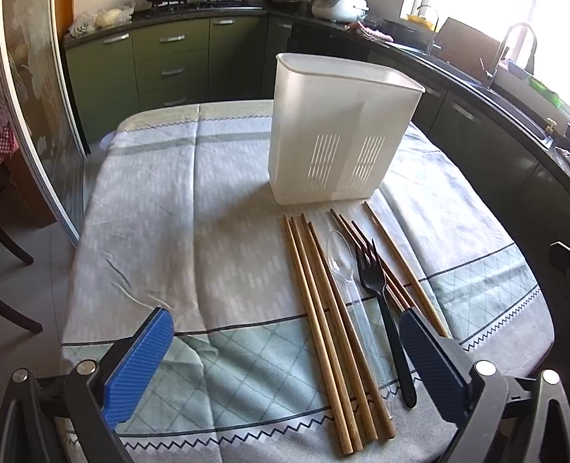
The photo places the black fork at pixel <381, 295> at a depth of 248 mm.
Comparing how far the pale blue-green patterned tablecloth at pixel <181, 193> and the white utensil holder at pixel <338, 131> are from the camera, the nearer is the white utensil holder.
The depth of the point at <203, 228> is 278 mm.
